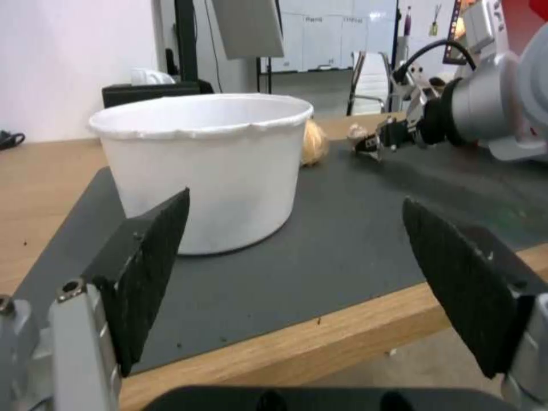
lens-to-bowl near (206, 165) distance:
21.6 cm
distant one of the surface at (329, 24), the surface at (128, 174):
The surface at (329, 24)
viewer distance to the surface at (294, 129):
25.0 cm
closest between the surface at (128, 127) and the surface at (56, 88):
The surface at (128, 127)
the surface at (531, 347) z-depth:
6.9 cm
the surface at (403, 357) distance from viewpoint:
118.3 cm
